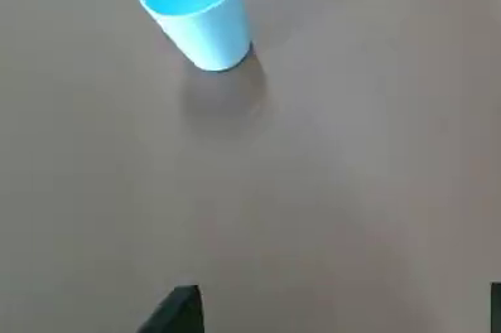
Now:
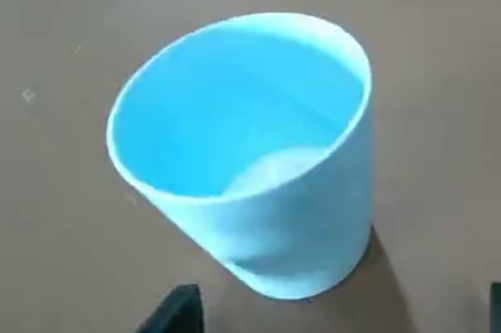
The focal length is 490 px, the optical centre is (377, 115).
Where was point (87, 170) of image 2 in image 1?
[111, 23]
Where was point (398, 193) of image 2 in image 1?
[264, 30]
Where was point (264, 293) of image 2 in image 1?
[201, 68]
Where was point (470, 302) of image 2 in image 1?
[287, 70]
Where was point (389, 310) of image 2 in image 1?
[255, 74]
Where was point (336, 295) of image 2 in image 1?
[233, 70]
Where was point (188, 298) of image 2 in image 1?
on the gripper
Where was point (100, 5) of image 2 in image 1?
out of view
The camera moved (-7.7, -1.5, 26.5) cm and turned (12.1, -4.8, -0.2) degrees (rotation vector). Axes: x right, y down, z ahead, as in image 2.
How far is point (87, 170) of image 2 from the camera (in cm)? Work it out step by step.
In image 1: (111, 23)
Lens distortion: small
Without the rotation = (111, 23) rotated by (-12.1, 4.8, 0.2) degrees = (166, 128)
Disparity in x = 166 - 87 = 79 px
Pixels from centre = 166 - 377 = -211 px
Depth = (focal length · move right - pixels from centre · move ahead) / disparity = (490 · (-7.7) - (-211) · 26.5) / 79 = (-3773 - (-5591.5)) / 79 = 1818.5 / 79 = 23.0 cm
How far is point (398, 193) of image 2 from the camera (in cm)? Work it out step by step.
In image 1: (264, 30)
Lens distortion: small
Without the rotation = (264, 30) rotated by (-12.1, 4.8, 0.2) degrees = (308, 135)
Disparity in x = 308 - 398 = -90 px
Pixels from centre = 308 - 377 = -69 px
Depth = (focal length · move right - pixels from centre · move ahead) / disparity = (490 · (-7.7) - (-69) · 26.5) / (-90) = (-3773 - (-1828.5)) / (-90) = -1944.5 / (-90) = 21.6 cm
